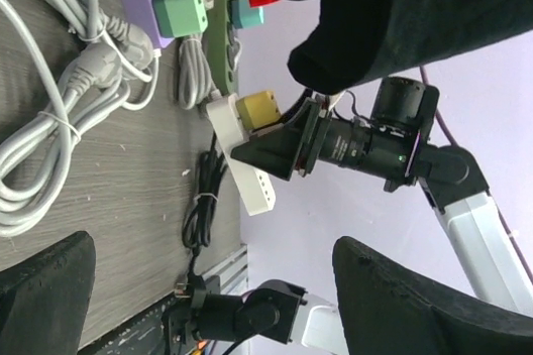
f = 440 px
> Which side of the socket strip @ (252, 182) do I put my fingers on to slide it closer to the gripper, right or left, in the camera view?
right
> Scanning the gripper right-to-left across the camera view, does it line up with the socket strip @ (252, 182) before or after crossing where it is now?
before
